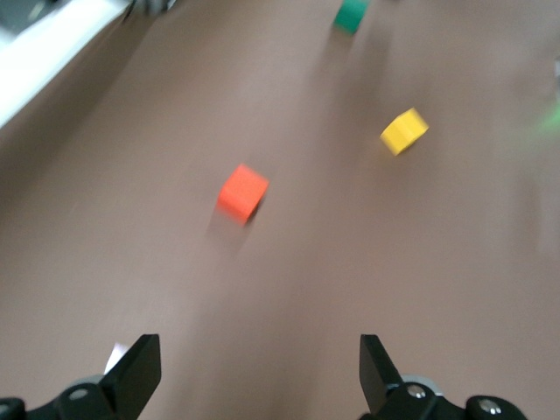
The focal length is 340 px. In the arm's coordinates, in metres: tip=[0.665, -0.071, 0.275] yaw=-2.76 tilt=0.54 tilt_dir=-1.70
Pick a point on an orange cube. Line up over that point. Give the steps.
Orange cube: pixel (243, 190)
Spot straight below the gripper: (212, 346)
Gap right in the picture ≈ 0.027 m
Gap up in the picture ≈ 0.194 m
Picture right, in the arm's axes = (cos(yaw), sin(yaw)) = (cos(-2.76), sin(-2.76)) = (-0.928, -0.372)
Picture up, in the arm's axes = (-sin(yaw), cos(yaw)) = (0.372, -0.928)
Move = gap right × picture right + gap up × picture up = 0.027 × (-0.928, -0.372) + 0.194 × (0.372, -0.928) = (0.047, -0.190) m
Goal = tip + move = (0.665, -0.071) + (0.047, -0.190) = (0.712, -0.261) m
Length of the move = √(0.047² + (-0.190)²) = 0.196 m
Lined up to begin with (within 0.02 m)? 0.196 ≥ 0.02, so no
